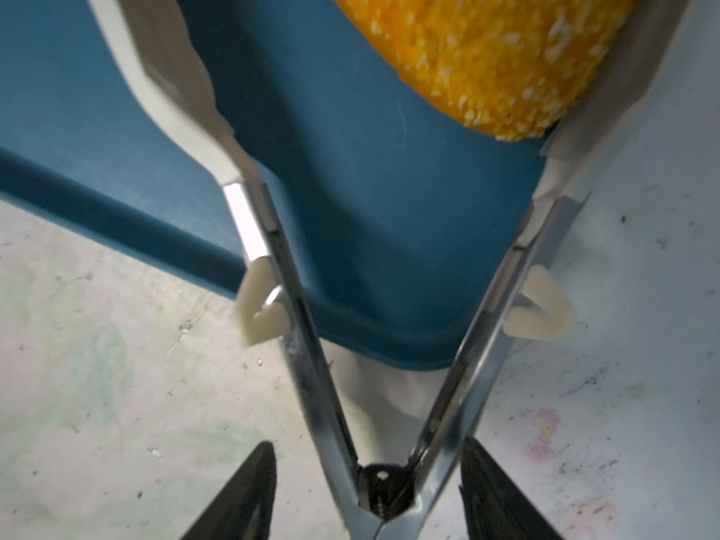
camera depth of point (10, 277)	11.1 centimetres
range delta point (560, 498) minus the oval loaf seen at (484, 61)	7.4 centimetres
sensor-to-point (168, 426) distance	12.7 centimetres
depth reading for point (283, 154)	10.3 centimetres
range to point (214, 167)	7.7 centimetres
